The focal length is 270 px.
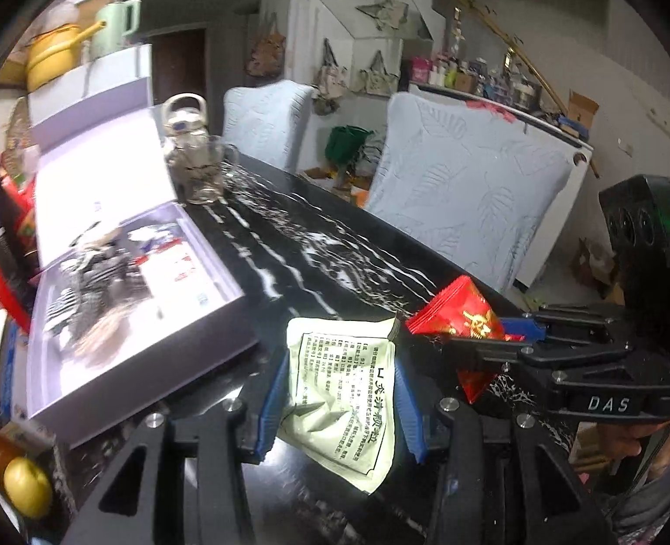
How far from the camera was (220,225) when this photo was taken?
0.370 metres

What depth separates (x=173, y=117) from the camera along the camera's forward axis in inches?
15.50

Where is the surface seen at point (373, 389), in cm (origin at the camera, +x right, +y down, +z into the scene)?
(1.6, 4.9, 10.4)

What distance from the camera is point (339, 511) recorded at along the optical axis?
0.400 ft

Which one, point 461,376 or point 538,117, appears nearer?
point 461,376

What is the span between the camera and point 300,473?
0.142 metres

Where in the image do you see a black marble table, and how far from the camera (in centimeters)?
(304, 255), 32.3 centimeters

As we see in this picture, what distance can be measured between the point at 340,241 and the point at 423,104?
45.4cm

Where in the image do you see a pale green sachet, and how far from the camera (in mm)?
[339, 394], 102 mm

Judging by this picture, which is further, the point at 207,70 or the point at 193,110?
the point at 207,70

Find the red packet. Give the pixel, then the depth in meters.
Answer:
(459,318), 0.144 meters

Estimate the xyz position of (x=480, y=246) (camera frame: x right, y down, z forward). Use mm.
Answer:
(304, -58, 498)

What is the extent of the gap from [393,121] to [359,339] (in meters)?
0.618

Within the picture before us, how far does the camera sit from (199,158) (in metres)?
0.378

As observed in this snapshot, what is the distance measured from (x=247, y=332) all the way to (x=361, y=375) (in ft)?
0.433

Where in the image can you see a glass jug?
(191, 154)

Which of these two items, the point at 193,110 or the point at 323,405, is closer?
the point at 323,405

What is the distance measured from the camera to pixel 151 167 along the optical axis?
11.50 inches

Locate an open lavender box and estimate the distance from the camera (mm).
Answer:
(134, 294), 235 mm

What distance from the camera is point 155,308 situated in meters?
0.235

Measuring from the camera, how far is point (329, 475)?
0.142 meters

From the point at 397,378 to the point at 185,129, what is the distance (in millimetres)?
549
